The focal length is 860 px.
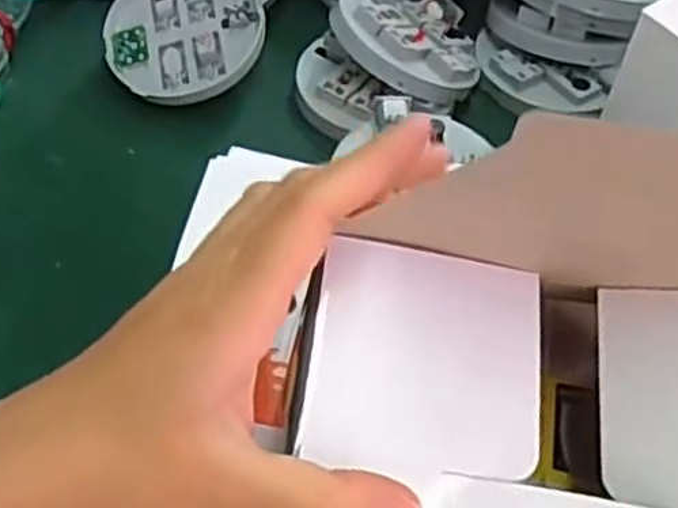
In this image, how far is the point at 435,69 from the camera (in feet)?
1.747

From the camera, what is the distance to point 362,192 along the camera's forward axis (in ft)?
0.848

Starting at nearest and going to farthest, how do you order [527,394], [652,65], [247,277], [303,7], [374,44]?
[247,277], [527,394], [652,65], [374,44], [303,7]

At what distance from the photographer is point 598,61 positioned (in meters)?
0.558

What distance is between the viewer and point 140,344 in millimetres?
257

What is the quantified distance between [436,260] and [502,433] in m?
0.059

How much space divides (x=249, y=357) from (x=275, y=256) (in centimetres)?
3.1

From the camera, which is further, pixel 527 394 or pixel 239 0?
pixel 239 0

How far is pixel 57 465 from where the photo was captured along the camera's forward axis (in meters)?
0.251

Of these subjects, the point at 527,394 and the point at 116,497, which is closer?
the point at 116,497

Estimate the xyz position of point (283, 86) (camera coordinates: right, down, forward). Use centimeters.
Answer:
(-3.8, -11.3, 57.2)

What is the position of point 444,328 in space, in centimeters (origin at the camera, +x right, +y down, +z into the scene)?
(3.5, 2.4, 29.3)

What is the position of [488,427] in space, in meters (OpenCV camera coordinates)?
(0.047, 0.054, 0.285)

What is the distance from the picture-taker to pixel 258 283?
251 mm

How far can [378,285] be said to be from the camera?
0.960 ft

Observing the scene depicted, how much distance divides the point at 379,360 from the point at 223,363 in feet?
0.190

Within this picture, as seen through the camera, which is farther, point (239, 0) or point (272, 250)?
point (239, 0)

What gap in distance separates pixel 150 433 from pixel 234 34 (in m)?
0.351

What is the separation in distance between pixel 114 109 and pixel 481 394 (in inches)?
13.93

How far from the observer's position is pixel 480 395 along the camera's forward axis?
28.8cm

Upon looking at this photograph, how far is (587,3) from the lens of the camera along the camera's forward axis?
0.531 metres

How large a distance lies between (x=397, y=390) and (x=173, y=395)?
0.075 metres

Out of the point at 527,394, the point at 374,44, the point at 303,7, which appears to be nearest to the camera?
the point at 527,394
